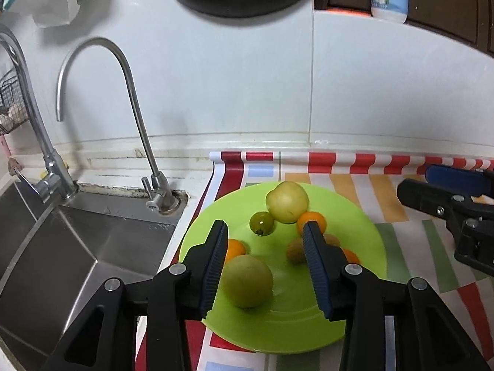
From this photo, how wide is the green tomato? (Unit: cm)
3 centimeters.

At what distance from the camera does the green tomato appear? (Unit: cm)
25 centimeters.

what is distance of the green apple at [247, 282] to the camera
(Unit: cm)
17 centimeters.

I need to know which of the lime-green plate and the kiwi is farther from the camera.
The lime-green plate.

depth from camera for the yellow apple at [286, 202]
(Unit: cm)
25 centimeters.

